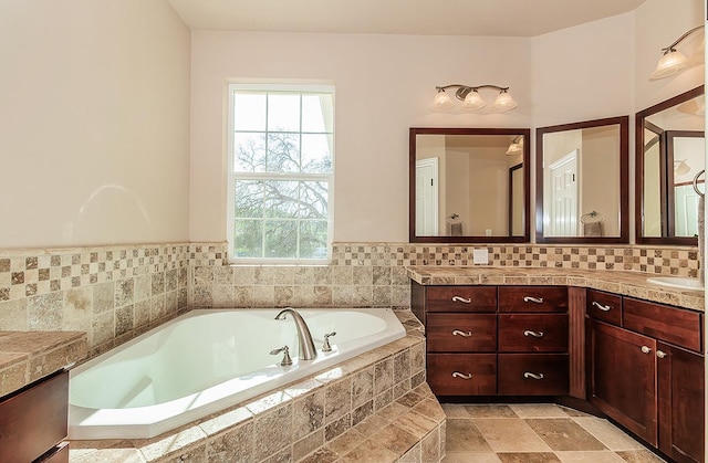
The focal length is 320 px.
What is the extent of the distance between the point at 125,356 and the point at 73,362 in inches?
41.7

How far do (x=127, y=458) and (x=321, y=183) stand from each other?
6.50 ft

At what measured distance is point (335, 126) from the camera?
8.02 ft

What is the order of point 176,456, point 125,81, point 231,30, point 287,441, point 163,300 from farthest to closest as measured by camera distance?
point 231,30, point 163,300, point 125,81, point 287,441, point 176,456

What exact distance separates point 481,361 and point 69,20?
2.71 m

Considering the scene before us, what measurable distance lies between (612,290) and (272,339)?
6.56 ft

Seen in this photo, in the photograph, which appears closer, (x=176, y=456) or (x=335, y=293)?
(x=176, y=456)

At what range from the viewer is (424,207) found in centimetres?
245

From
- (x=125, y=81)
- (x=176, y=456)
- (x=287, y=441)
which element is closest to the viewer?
(x=176, y=456)

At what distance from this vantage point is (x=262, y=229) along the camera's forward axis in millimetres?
2506

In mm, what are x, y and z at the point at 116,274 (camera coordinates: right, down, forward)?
(-1233, 224, 1651)

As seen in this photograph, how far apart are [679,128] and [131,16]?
3226mm

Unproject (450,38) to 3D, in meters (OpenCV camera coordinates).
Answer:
(0.75, -1.51, 2.47)

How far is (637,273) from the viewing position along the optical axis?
6.89 feet

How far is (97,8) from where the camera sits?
1.51 m

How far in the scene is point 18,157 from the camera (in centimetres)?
116

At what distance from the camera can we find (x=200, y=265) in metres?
2.38

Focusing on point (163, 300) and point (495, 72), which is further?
point (495, 72)

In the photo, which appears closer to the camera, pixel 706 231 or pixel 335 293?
pixel 706 231

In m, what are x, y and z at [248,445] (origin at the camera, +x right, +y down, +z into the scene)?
(-0.33, 0.67, 1.00)

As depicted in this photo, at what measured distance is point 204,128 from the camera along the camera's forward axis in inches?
95.2

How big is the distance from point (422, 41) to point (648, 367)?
2.50 meters

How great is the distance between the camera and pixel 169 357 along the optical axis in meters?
1.75
